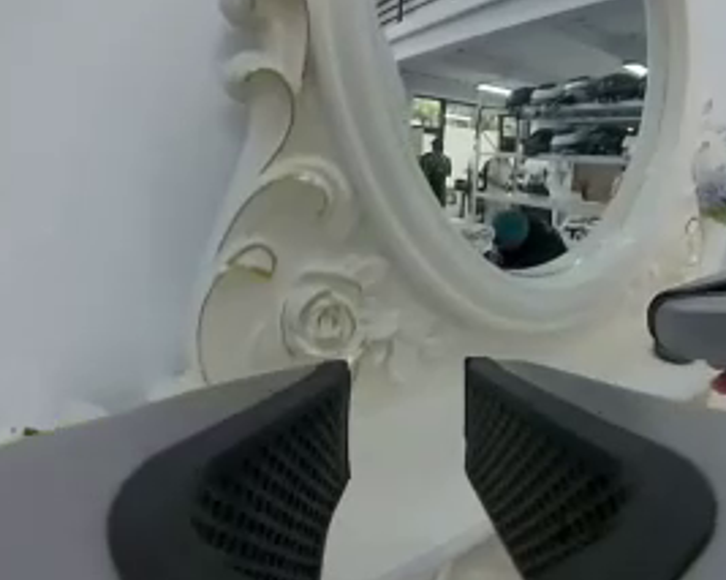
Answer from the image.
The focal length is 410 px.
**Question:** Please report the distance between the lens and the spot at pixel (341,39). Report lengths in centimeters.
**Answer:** 22.5

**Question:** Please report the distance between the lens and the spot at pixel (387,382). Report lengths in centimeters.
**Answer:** 34.4

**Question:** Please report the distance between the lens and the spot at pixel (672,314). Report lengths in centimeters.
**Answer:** 16.5

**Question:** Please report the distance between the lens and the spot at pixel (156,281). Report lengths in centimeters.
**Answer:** 33.1

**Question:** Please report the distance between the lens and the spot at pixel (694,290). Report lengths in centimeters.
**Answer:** 17.0

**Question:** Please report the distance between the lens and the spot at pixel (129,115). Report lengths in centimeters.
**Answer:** 28.1

